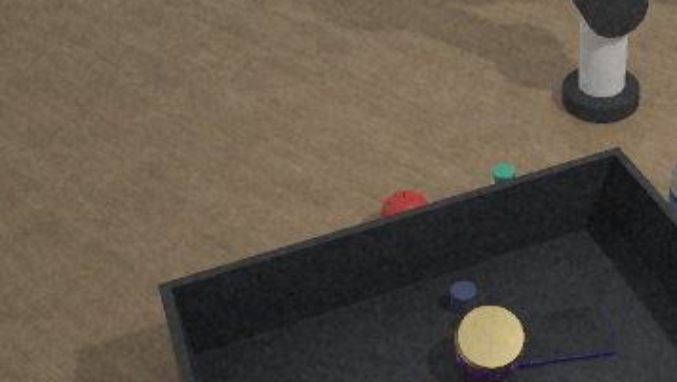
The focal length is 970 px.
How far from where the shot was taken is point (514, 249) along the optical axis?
128.6cm

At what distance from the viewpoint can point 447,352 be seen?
46.15 inches

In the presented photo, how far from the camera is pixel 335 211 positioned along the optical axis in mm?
1404

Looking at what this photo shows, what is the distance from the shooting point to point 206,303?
46.64 inches

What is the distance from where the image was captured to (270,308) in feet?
4.00
